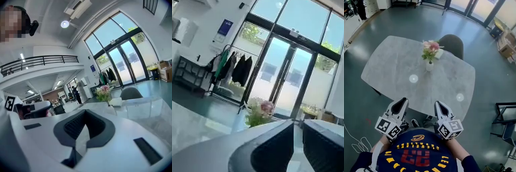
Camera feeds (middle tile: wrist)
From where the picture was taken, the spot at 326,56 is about 331 cm away.
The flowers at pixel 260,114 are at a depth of 49 cm.
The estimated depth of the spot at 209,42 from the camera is 321 cm.
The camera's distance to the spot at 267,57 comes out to 348 cm.
